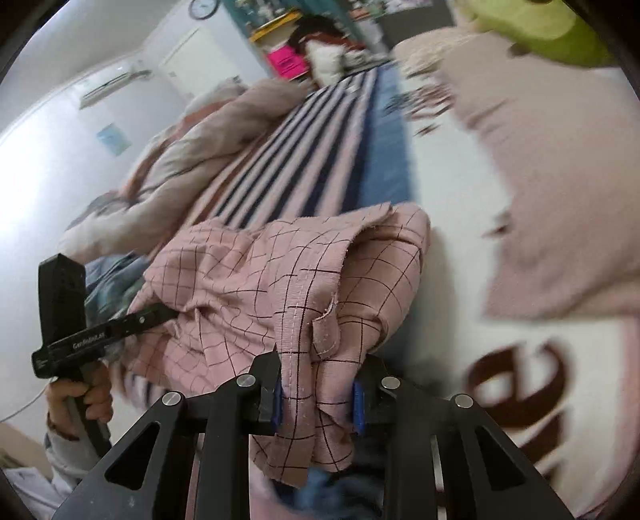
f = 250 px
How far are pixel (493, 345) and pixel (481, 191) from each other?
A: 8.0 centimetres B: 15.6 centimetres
B: 15.6 centimetres
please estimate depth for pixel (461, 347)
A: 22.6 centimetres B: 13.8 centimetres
B: 13.8 centimetres
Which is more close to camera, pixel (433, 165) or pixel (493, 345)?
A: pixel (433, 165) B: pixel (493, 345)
B: pixel (493, 345)
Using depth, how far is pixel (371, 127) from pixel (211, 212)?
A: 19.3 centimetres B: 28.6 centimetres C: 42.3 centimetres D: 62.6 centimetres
C: 42.3 centimetres
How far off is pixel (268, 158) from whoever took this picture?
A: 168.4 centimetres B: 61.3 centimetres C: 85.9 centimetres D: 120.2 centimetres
B: 61.3 centimetres
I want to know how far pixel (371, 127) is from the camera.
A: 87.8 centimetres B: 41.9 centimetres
B: 41.9 centimetres
